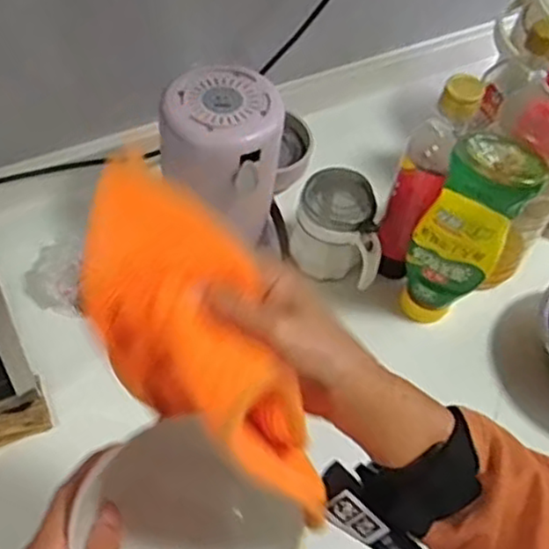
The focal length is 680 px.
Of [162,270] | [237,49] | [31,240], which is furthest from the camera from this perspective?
[237,49]

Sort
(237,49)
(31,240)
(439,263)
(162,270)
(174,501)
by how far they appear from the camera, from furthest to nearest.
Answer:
1. (237,49)
2. (31,240)
3. (439,263)
4. (174,501)
5. (162,270)

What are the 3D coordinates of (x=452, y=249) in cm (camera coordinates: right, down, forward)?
(16.9, -2.2, 68.3)

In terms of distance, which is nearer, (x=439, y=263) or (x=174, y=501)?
(x=174, y=501)

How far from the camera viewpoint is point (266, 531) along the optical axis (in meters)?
0.389

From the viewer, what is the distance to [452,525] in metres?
0.362

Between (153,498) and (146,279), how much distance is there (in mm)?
149

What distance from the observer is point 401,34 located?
970 millimetres

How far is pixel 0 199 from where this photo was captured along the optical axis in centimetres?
78.2

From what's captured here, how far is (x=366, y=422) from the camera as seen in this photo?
1.225 ft

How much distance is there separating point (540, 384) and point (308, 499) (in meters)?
0.447

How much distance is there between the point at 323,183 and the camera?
2.489ft

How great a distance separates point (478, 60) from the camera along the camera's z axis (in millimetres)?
1003

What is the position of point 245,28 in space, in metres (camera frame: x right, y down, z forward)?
(-0.041, -0.316, 0.921)

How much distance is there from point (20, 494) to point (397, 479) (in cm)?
39.1

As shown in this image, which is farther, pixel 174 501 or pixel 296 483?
pixel 174 501

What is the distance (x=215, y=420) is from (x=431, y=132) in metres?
0.443

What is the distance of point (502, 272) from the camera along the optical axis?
0.795 metres

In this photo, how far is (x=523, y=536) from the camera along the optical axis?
35.4 cm

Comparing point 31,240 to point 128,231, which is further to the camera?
point 31,240

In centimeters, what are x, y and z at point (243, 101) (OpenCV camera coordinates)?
(-3.2, -16.3, 67.2)

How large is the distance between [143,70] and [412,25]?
0.393 metres
